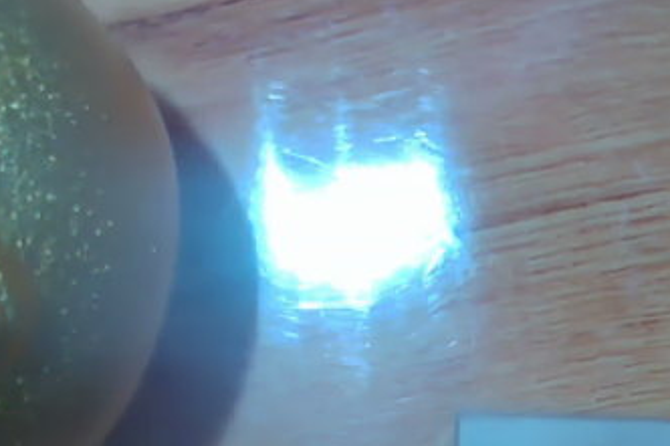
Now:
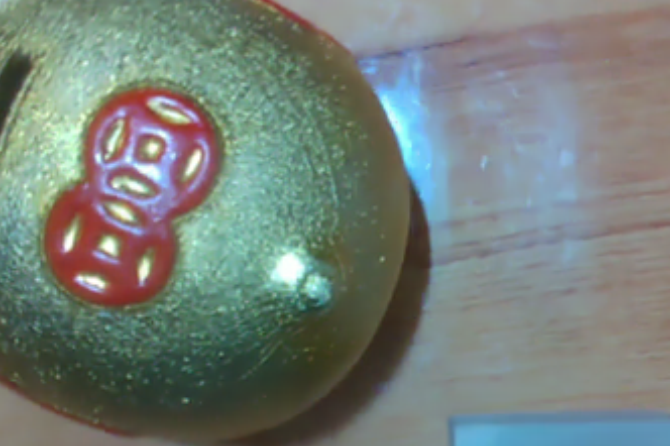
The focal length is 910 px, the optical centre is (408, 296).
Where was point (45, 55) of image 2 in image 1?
out of view
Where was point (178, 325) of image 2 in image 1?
out of view
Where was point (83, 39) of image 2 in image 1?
out of view
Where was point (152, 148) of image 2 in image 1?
out of view
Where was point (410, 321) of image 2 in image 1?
[235, 364]
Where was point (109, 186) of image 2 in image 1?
out of view
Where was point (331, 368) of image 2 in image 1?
[45, 440]
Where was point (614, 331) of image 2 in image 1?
[507, 355]
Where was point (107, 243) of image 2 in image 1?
out of view
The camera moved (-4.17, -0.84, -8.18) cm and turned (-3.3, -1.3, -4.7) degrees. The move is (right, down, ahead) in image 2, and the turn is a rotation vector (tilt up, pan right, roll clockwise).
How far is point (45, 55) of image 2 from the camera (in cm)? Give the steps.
Match in image 1: out of view, so can't triangulate
Estimated depth ~ 21.0 cm
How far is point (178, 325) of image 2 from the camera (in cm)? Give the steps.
Match in image 1: out of view, so can't triangulate
Estimated depth ~ 21.2 cm
